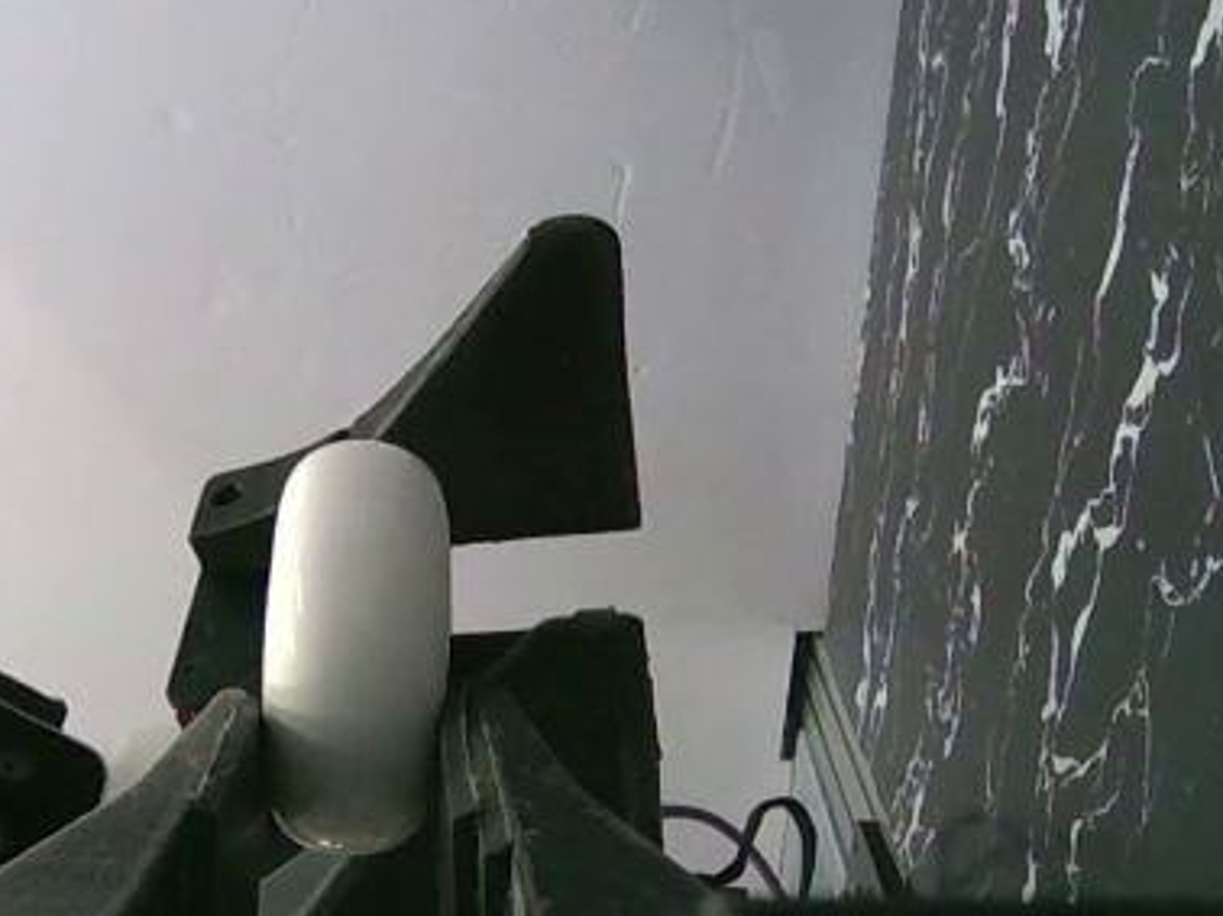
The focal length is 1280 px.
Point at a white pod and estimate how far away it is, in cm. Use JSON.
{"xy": [357, 568], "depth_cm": 13.5}
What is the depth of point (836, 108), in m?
0.714
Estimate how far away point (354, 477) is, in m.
0.143
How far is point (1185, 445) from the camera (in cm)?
32.4
